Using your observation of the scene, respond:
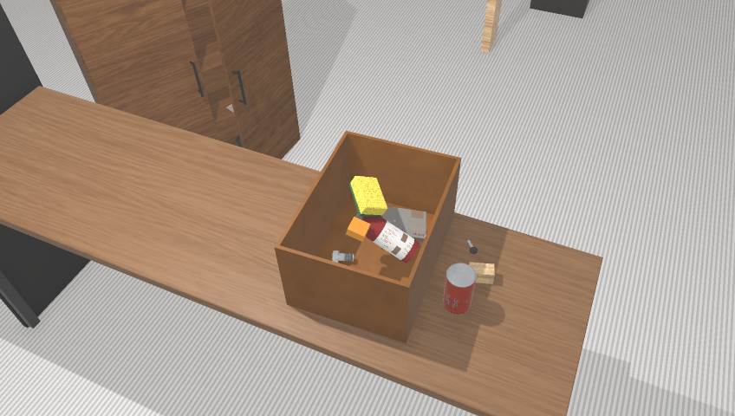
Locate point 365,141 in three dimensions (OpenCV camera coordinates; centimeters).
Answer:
(-0.5, -16.7, 151.0)

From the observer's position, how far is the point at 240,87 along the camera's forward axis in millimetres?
2370

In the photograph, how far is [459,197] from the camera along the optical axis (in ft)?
8.962

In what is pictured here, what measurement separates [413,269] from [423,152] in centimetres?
35.6

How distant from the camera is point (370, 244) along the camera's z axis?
5.074 feet

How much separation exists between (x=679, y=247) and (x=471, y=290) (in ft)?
5.205

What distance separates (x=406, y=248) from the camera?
4.609ft

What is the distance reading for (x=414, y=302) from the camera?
1317mm

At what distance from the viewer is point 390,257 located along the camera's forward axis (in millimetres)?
1517

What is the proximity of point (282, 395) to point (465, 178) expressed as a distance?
4.293 feet

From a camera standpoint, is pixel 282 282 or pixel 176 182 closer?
pixel 282 282

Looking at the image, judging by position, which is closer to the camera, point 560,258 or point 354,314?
point 354,314

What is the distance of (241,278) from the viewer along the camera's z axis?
1487mm

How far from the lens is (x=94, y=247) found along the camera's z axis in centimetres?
156.5

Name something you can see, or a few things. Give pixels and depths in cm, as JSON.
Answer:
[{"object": "bottle", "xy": [390, 237], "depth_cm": 139.9}, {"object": "block", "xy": [484, 272], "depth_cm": 143.7}, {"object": "can", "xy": [458, 289], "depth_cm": 132.2}, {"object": "sponge", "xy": [367, 196], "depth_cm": 139.0}]

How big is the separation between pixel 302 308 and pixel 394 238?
10.70 inches

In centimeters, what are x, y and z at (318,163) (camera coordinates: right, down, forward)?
(-23.7, -21.6, 290.2)

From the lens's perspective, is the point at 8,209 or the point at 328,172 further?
the point at 8,209
